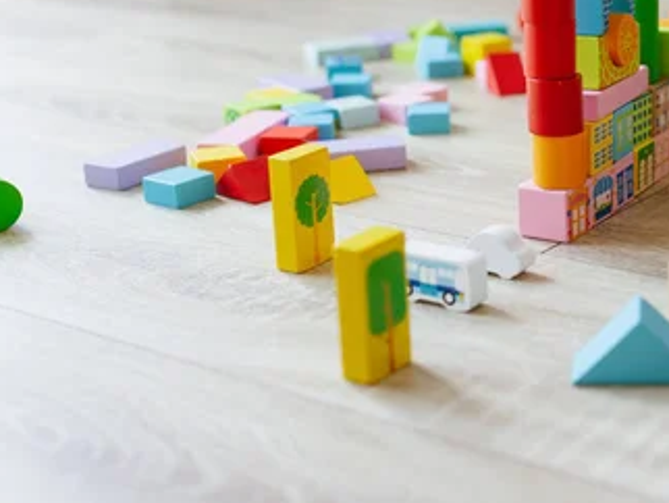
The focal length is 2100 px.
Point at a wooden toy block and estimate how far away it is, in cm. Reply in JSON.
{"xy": [372, 304], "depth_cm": 84.9}
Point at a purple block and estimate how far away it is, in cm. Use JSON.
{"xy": [134, 165], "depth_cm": 110.1}
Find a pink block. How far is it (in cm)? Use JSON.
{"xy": [246, 131], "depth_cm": 114.9}
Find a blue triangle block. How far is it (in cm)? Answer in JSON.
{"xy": [640, 352], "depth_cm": 84.2}
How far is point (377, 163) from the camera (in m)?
1.114
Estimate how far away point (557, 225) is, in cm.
99.5
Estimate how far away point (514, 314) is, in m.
0.916
